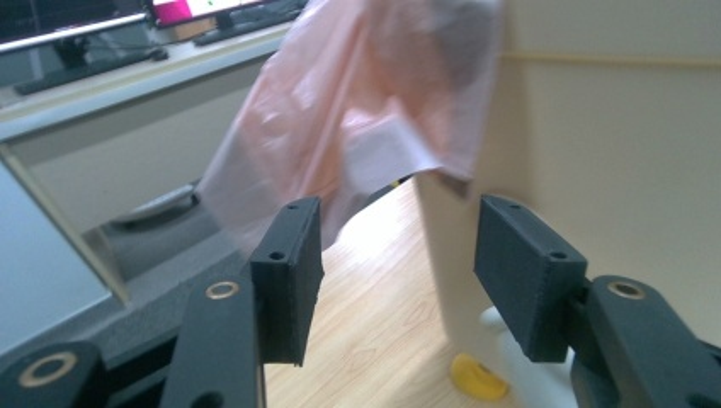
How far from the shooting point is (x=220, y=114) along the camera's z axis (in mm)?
1368

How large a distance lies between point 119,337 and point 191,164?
0.64 m

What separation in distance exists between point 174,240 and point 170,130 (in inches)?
23.48

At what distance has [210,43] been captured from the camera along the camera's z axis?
1.43 metres

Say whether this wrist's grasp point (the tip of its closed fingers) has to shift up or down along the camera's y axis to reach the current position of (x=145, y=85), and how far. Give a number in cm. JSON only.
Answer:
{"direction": "up", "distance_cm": 37.9}

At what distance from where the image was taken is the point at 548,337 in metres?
0.08

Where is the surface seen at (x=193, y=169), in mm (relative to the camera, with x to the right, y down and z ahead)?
(-632, -129, 1384)

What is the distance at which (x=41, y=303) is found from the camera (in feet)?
3.89

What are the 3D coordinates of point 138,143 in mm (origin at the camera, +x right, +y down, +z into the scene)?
(-747, -201, 1230)

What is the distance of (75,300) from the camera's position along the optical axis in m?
1.25

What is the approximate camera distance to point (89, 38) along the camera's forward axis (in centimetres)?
137.0

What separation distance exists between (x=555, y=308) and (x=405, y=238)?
40.4 centimetres

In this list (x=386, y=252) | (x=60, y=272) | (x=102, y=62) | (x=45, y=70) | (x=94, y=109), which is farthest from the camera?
(x=45, y=70)

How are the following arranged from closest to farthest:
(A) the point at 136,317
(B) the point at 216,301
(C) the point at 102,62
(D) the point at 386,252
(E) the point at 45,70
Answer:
(B) the point at 216,301 → (D) the point at 386,252 → (A) the point at 136,317 → (C) the point at 102,62 → (E) the point at 45,70

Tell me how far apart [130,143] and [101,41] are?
635mm

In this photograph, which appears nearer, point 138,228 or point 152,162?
point 152,162

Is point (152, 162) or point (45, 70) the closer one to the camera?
point (152, 162)

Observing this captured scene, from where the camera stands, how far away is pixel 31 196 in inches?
42.68

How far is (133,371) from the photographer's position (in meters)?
0.06

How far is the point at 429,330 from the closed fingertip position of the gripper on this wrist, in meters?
0.28

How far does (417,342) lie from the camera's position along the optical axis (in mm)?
350

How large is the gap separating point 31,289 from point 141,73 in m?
0.77

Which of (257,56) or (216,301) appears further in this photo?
(257,56)

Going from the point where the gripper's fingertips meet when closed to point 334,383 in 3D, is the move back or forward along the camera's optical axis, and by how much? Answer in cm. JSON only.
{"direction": "forward", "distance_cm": 21.8}

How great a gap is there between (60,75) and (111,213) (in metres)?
0.53

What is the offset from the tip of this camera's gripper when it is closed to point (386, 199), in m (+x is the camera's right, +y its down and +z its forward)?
(0.029, -0.012, 0.447)

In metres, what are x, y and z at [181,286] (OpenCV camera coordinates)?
(-0.679, 0.314, 1.386)
